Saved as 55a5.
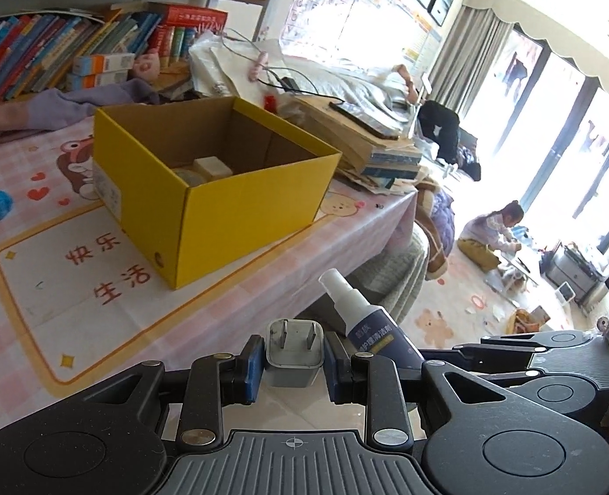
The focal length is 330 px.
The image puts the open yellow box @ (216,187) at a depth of 0.26 m.
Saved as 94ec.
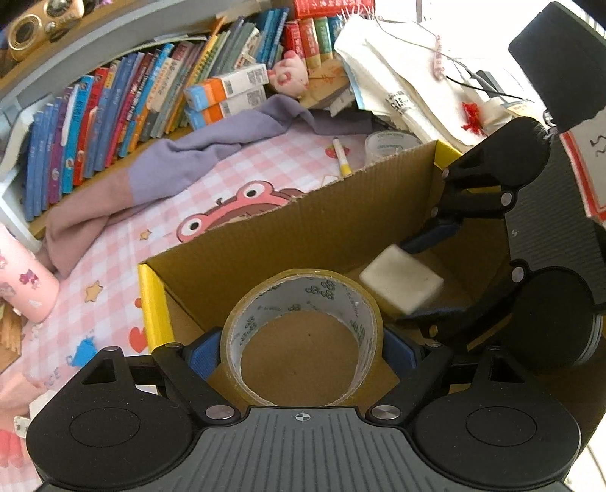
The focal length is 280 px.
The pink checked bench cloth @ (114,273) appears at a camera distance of 0.31 m.
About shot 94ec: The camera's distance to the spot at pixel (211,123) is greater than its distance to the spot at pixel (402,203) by 0.21 m.
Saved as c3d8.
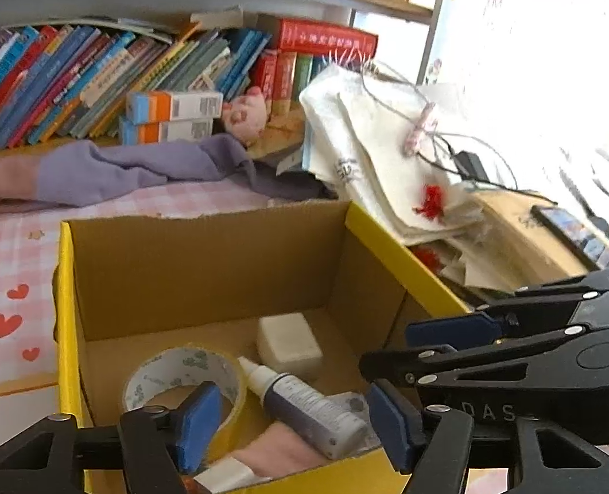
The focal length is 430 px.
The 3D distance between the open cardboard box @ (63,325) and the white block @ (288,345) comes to 0.18 m.
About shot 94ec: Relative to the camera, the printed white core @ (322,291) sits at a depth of 0.16 m.
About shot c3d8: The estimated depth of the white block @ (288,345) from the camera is 0.32 m.
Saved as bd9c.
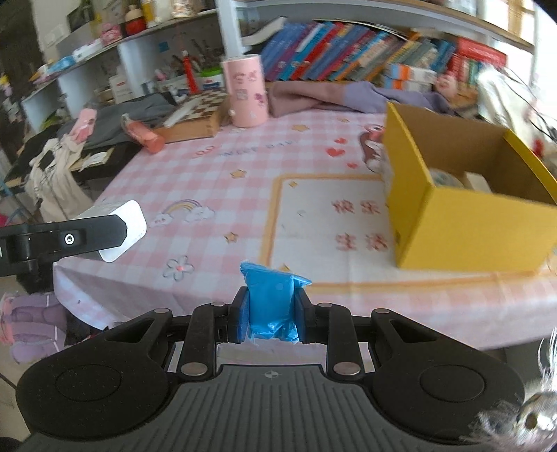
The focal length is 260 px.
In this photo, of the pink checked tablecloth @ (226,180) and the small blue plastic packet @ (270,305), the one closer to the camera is the small blue plastic packet.
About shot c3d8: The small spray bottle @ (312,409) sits 0.26 m from the camera.
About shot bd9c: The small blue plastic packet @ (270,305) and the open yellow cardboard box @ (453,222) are 0.19 m apart.
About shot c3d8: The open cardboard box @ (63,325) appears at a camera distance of 0.18 m.
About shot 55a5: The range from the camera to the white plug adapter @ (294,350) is 0.13 m.
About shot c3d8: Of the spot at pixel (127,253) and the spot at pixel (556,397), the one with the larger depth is the spot at pixel (127,253).
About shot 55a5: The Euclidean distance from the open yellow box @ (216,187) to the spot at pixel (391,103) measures 2.23 m.
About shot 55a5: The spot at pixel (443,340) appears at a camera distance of 1.49 m.
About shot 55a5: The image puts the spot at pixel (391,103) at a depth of 2.13 m.
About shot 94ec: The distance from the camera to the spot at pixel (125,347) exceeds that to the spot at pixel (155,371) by 0.16 m.
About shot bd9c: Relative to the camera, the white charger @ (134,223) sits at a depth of 0.14 m.
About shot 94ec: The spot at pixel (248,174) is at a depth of 0.39 m.
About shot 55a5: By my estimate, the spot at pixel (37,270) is 0.25 m from the camera.
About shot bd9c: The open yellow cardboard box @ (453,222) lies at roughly 0.20 m from the camera.
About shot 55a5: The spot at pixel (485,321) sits 1.75 m from the camera.
